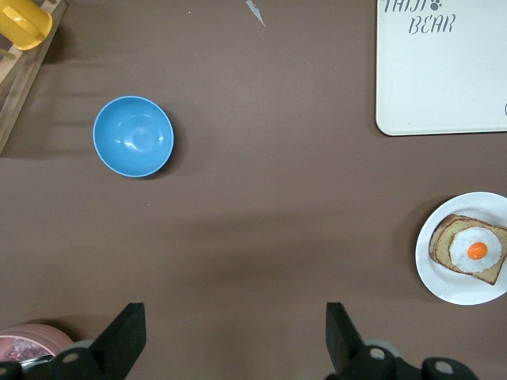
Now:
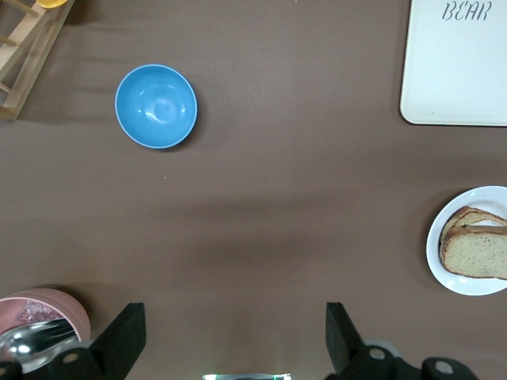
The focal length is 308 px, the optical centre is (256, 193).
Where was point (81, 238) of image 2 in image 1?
[69, 270]
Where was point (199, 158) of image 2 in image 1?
[180, 183]
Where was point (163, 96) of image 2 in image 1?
[141, 125]
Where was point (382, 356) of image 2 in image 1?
on the gripper
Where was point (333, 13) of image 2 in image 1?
[302, 35]
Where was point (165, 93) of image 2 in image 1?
[143, 122]
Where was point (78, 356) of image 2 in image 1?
on the gripper
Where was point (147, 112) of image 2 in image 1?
[126, 142]
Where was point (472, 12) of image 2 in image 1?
[437, 25]
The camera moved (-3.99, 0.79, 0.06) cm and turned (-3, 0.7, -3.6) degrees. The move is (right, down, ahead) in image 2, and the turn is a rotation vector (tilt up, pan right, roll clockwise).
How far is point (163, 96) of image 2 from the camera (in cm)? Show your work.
Same point in image 1: (141, 125)
Lens distortion: small
With the camera's turn undone = (141, 125) rotated by (3, -0.7, 3.6) degrees = (140, 100)
Shift in x = 140 - 163 = -23 px
Pixels from centre = 140 - 256 = -116 px
Depth = (focal length * move right - pixels from centre * move ahead) / shift = (308 * (-3.99) - (-116) * 0.06) / (-23) = (-1228.92 - (-6.96)) / (-23) = -1221.96 / (-23) = 53.1 cm
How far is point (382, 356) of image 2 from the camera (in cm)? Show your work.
Same point in image 1: it moves with the camera, so can't triangulate
Depth by eye ~ 10.1 cm
